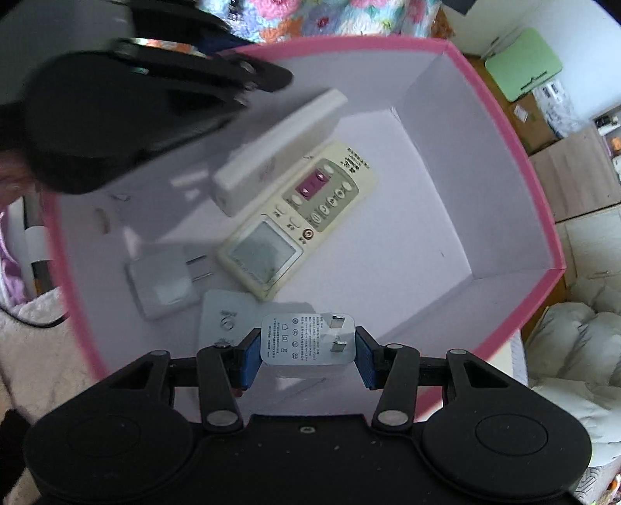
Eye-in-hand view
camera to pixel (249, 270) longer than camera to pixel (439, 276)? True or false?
False.
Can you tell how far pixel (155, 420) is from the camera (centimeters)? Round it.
Around 5 centimeters.
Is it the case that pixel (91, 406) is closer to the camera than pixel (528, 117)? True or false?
True.
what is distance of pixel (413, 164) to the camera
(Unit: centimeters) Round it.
Around 26 centimeters.
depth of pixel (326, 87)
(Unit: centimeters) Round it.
Around 18 centimeters.
